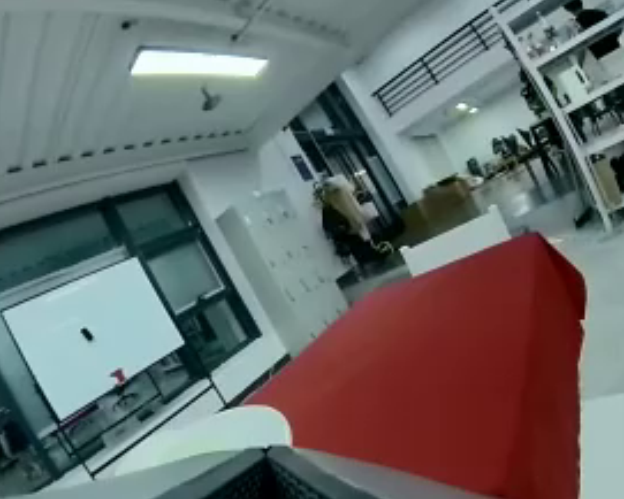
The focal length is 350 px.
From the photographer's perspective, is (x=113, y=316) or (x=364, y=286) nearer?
(x=113, y=316)

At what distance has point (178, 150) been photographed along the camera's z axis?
11.315 feet

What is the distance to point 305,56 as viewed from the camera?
3.271 m

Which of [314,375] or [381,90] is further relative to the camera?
[381,90]

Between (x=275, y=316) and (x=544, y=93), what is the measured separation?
300.5 cm

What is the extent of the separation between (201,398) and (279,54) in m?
3.109

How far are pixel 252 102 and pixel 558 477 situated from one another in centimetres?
391.3

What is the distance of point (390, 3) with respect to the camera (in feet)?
9.674

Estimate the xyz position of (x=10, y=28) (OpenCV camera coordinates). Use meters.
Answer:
(-1.464, -1.164, 1.224)

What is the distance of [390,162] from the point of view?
18.823 feet

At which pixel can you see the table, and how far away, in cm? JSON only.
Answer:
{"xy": [447, 364], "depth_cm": 43.3}

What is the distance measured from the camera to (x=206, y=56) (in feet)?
6.595

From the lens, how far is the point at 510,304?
50.3cm

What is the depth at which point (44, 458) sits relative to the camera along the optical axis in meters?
1.882

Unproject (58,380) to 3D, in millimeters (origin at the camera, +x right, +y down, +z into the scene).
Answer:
(-1606, 825, 1776)

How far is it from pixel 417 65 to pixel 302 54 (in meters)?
3.820

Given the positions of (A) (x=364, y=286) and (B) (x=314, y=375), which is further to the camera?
(A) (x=364, y=286)

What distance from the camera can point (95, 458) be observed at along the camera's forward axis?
2038 mm
